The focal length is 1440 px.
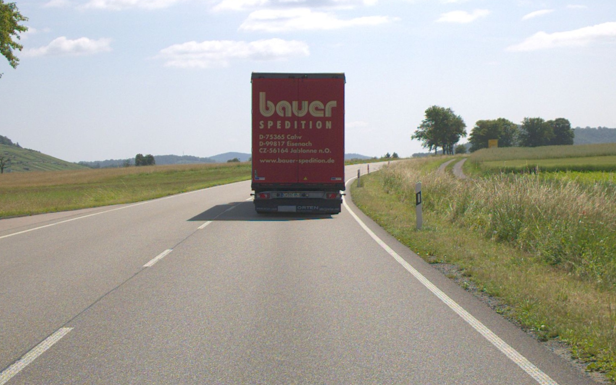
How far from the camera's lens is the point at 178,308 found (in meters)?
15.0

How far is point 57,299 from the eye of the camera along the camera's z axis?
52.0ft

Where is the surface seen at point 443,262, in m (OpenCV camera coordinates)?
(2.08, 1.08, 22.19)

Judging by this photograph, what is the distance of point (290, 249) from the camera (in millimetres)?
24885

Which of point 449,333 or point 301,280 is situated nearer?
point 449,333

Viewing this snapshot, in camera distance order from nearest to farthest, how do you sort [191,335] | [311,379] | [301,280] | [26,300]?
[311,379] → [191,335] → [26,300] → [301,280]

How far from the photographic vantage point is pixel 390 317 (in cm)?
1430

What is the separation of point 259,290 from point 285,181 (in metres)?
21.4

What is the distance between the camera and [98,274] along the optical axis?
63.8ft

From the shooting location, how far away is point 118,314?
14327 millimetres

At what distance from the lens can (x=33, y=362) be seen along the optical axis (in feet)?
36.0

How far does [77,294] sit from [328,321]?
12.8 ft

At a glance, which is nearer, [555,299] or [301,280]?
[555,299]

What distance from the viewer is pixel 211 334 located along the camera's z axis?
12791mm

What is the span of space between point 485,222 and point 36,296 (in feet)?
58.1

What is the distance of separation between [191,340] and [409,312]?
10.4 feet

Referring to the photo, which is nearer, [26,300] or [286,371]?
[286,371]

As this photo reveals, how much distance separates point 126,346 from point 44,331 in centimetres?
131

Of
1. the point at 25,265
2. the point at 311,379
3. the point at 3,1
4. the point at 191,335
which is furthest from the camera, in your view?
the point at 3,1

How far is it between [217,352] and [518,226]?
1648 cm

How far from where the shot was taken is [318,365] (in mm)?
10836

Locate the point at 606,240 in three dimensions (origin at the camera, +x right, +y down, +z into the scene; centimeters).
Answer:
(416, 66, 2006)

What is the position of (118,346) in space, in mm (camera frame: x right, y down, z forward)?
(-1570, 1267, 11925)
